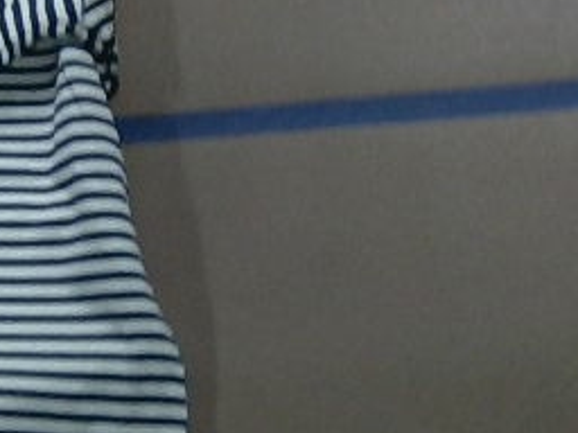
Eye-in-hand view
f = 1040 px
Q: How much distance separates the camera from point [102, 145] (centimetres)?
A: ~33.4 centimetres
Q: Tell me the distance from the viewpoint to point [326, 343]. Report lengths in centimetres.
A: ~31.6 centimetres
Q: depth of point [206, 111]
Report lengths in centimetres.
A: ~34.6 centimetres
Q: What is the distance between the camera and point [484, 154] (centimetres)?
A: ~32.6 centimetres
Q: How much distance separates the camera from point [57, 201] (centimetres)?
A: ~33.8 centimetres
